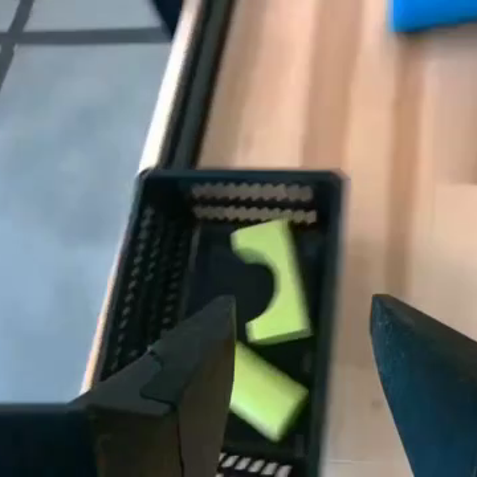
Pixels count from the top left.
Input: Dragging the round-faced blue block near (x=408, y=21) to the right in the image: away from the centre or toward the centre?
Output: away from the centre
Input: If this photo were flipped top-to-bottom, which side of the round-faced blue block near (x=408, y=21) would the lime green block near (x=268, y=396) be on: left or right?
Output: left
